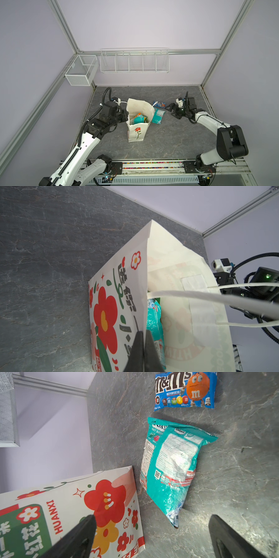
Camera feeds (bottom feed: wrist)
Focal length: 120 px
**Determine whether the gripper is lined up with the teal bag at column 172, row 467 to a tolerance of 2.1 centimetres. Reply YES or NO.**
NO

**How far ahead of the fingertips is the teal bag at column 172, row 467, measured along the gripper's pointing direction?**
8.9 centimetres

